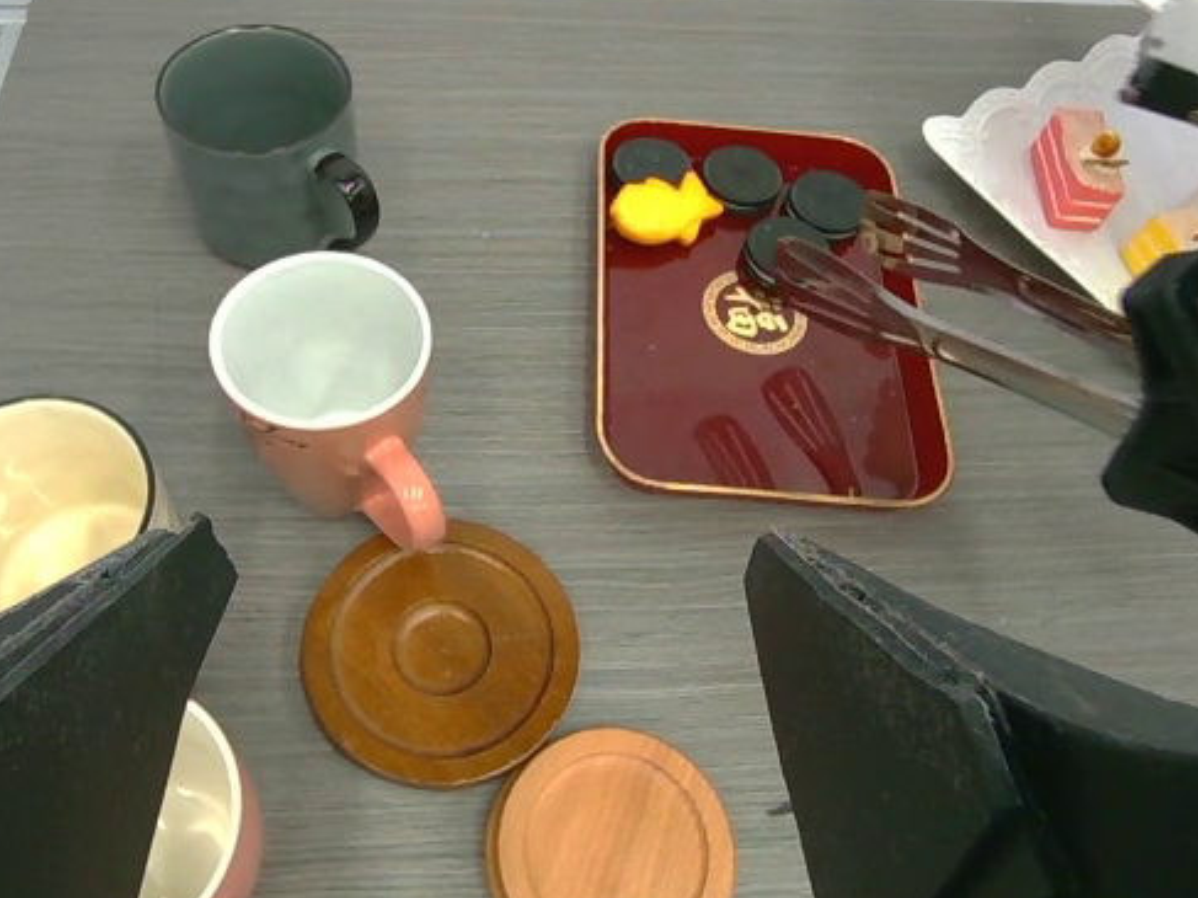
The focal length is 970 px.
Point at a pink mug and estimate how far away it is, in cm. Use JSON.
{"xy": [318, 338], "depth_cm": 40.5}
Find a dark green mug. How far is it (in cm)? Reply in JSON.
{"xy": [252, 97], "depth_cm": 48.7}
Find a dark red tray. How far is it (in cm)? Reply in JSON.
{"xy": [729, 397], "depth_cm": 47.5}
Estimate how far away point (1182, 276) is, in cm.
25.6
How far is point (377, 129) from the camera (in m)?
0.559
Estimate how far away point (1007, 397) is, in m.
0.490
